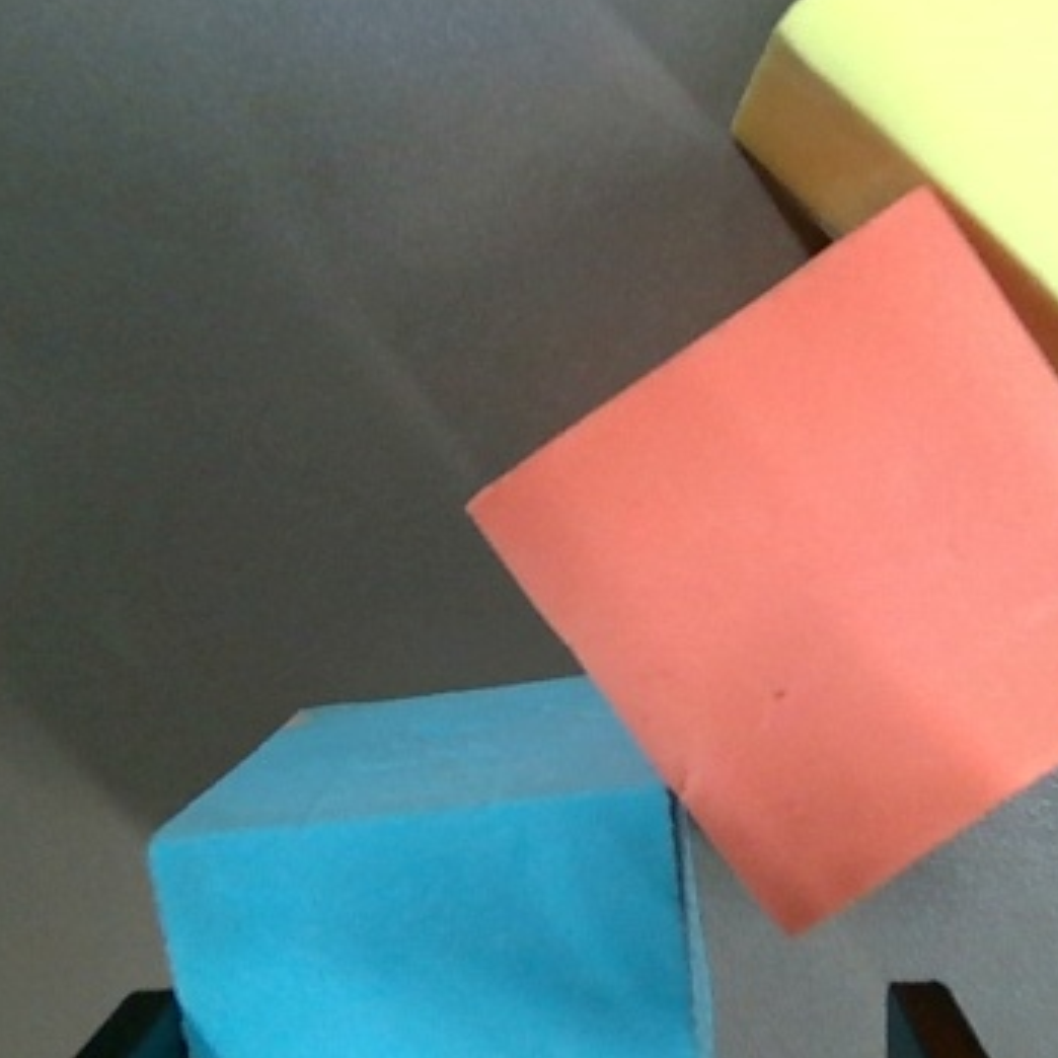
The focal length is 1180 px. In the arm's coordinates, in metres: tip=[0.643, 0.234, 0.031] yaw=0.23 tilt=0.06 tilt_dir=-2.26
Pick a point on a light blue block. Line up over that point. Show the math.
Light blue block: at (427, 904)
Spot straight below the gripper: (543, 1005)
Gap right in the picture ≈ -0.010 m
Gap up in the picture ≈ 0.026 m
Picture right, in the arm's axes = (cos(yaw), sin(yaw)) = (cos(0.23), sin(0.23)) = (0.974, 0.228)
Picture up, in the arm's axes = (-sin(yaw), cos(yaw)) = (-0.228, 0.974)
Move = gap right * picture right + gap up * picture up = -0.010 * (0.974, 0.228) + 0.026 * (-0.228, 0.974) = (-0.016, 0.023) m
Goal = tip + move = (0.643, 0.234) + (-0.016, 0.023) = (0.627, 0.257) m
Distance to move = sqrt((-0.016)^2 + 0.023^2) = 0.028 m
Lined up to begin with (within 0.02 m)? 0.028 >= 0.02, so no
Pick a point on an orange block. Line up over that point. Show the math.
Orange block: at (861, 579)
Spot straight below the gripper: (543, 1005)
Gap right in the picture ≈ 0.039 m
Gap up in the picture ≈ 0.064 m
Picture right, in the arm's axes = (cos(yaw), sin(yaw)) = (cos(0.23), sin(0.23)) = (0.974, 0.228)
Picture up, in the arm's axes = (-sin(yaw), cos(yaw)) = (-0.228, 0.974)
Move = gap right * picture right + gap up * picture up = 0.039 * (0.974, 0.228) + 0.064 * (-0.228, 0.974) = (0.023, 0.071) m
Goal = tip + move = (0.643, 0.234) + (0.023, 0.071) = (0.666, 0.305) m
Distance to move = sqrt(0.023^2 + 0.071^2) = 0.075 m
Lined up to begin with (within 0.02 m)? 0.075 >= 0.02, so no
